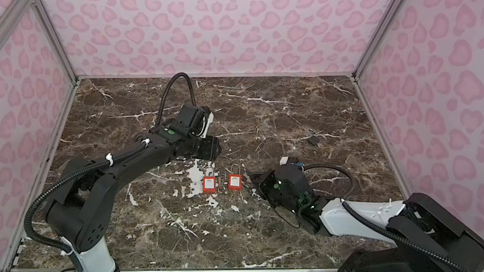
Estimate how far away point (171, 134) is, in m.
0.67
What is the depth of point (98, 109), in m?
1.12
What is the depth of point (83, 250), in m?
0.47
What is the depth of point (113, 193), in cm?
48.2
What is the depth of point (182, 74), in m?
0.77
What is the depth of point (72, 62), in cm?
120.9
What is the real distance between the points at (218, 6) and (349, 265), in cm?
82.7
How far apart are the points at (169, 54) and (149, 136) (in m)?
0.61
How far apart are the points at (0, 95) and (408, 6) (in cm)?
128.9
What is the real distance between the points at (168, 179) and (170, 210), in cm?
9.7
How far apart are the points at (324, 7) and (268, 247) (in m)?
0.80
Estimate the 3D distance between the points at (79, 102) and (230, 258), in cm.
77.0
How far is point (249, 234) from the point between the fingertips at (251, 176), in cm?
16.2
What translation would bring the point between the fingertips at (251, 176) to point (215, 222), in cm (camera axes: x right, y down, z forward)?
-11.1, 12.1, -4.4
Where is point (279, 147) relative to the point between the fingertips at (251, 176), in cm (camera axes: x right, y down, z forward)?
11.4, -6.8, 11.1
